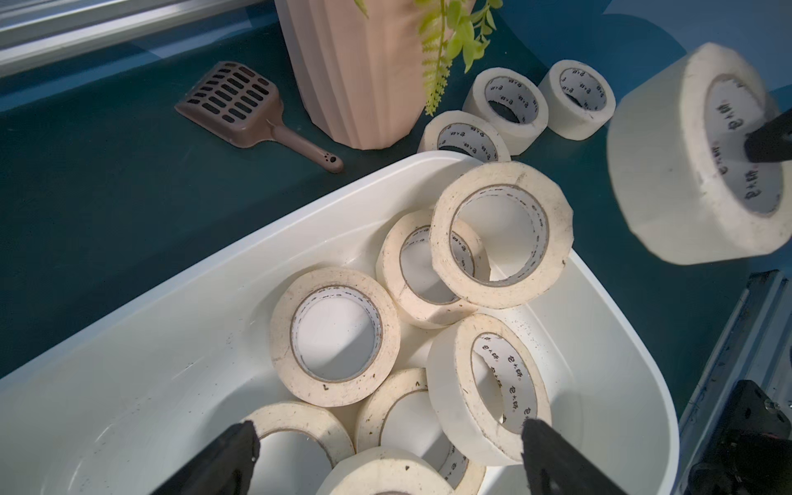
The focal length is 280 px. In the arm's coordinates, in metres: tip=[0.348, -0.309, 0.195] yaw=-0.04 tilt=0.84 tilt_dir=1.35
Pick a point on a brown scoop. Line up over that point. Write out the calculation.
Brown scoop: pixel (232, 104)
Spot straight below the gripper: (358, 387)
Offset right in the image ≈ -0.145 m
Offset up in the image ≈ 0.263 m
Image right, in the arm's axes = (cos(yaw), sin(yaw)) = (cos(-0.04), sin(-0.04)) = (0.999, -0.040)
Image up, in the arm's axes = (-sin(yaw), cos(yaw)) = (0.040, 0.999)
Move = offset right · image right + offset up · image up = -0.145 · (0.999, -0.040) + 0.263 · (0.040, 0.999) = (-0.134, 0.269) m
Goal = tip + move = (0.348, -0.309) + (-0.134, 0.269) = (0.214, -0.040) m
Distance to move = √((-0.134)² + 0.269²) = 0.301 m
Lined up already (within 0.02 m)? 0.301 ≥ 0.02, so no
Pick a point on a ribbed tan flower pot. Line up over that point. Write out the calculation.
Ribbed tan flower pot: pixel (356, 57)
Spot straight below the gripper: (358, 387)
Offset right in the image ≈ -0.017 m
Offset up in the image ≈ 0.235 m
Image right, in the arm's axes = (cos(yaw), sin(yaw)) = (cos(-0.04), sin(-0.04)) = (0.999, -0.040)
Image up, in the arm's axes = (-sin(yaw), cos(yaw)) = (0.040, 0.999)
Move = offset right · image right + offset up · image up = -0.017 · (0.999, -0.040) + 0.235 · (0.040, 0.999) = (-0.008, 0.235) m
Goal = tip + move = (0.348, -0.309) + (-0.008, 0.235) = (0.340, -0.074) m
Distance to move = √((-0.008)² + 0.235²) = 0.235 m
Lined up already (within 0.02 m)? 0.235 ≥ 0.02, so no
